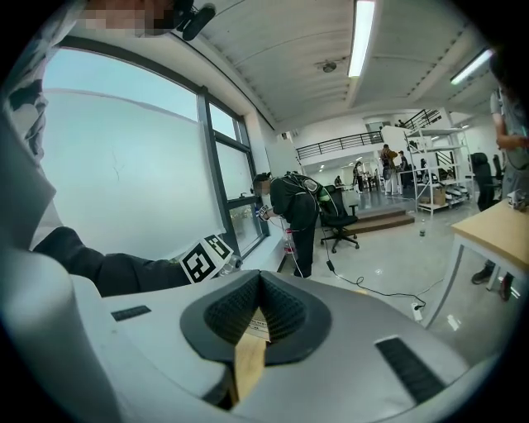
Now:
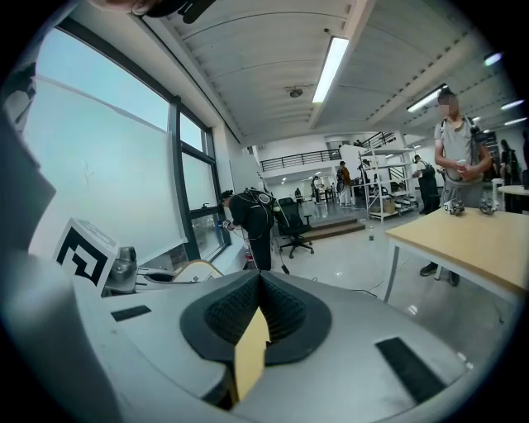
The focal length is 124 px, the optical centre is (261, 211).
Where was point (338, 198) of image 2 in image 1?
[383, 187]
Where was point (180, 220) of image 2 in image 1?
[218, 210]
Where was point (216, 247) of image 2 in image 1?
[254, 238]
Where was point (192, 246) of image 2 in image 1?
[230, 236]
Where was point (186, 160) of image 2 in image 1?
[220, 149]
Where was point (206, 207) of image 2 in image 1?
[243, 197]
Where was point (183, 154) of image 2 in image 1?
[218, 144]
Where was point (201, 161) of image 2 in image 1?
[236, 150]
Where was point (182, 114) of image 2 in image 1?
[211, 104]
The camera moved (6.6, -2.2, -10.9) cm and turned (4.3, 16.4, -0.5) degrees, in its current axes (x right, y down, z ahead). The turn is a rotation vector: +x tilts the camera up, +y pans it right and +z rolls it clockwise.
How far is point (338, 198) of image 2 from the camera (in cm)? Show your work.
Same point in image 1: (383, 187)
Lens distortion: too large to triangulate
Depth by eye ≈ 419.9 cm
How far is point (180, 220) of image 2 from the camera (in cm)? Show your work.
Same point in image 1: (218, 210)
Lens distortion: too large to triangulate
Depth by eye ≈ 114.4 cm
